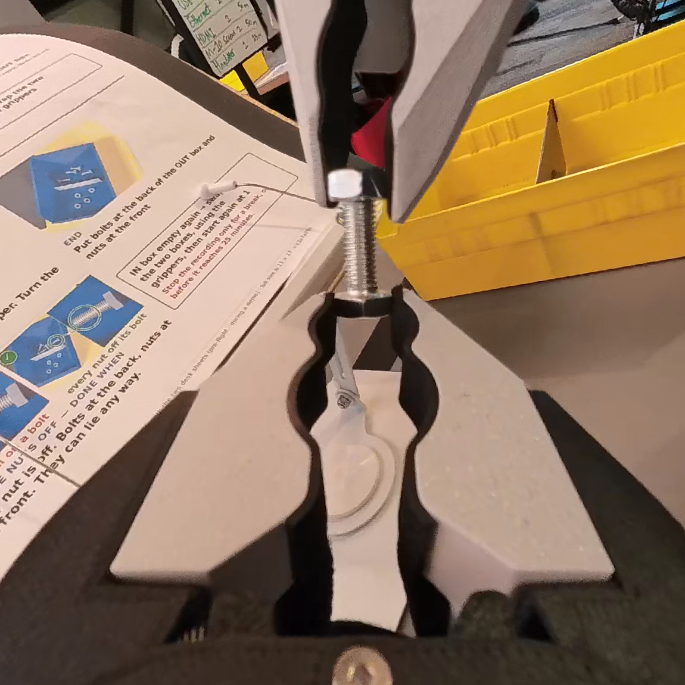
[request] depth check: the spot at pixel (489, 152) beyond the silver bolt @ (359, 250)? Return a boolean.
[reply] true
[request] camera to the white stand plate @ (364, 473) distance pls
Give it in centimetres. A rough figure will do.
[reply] The white stand plate @ (364, 473) sits about 37cm away.
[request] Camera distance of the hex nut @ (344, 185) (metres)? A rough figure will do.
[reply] The hex nut @ (344, 185) sits about 0.13m away.
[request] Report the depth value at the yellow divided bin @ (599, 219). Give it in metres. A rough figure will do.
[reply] Estimated at 0.36m.
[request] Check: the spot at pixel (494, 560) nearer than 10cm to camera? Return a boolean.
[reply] true
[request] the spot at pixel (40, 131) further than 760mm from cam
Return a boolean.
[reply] false
